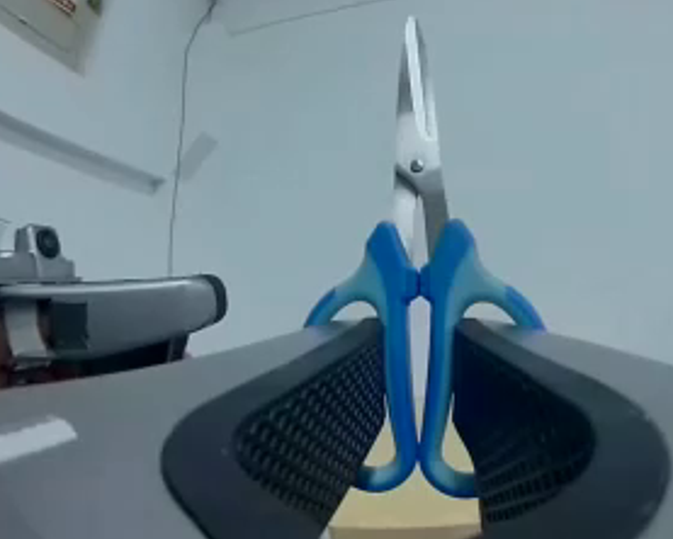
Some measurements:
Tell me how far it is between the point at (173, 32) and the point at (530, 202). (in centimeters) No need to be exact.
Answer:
144
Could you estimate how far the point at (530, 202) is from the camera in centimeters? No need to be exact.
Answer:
99
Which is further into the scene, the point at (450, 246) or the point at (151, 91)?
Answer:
point at (151, 91)
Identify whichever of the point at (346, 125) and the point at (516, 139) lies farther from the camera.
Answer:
point at (346, 125)
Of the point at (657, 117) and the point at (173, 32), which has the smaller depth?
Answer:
point at (657, 117)
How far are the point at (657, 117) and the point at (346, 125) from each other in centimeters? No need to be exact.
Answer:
108
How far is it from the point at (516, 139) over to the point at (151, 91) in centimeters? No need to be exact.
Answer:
125
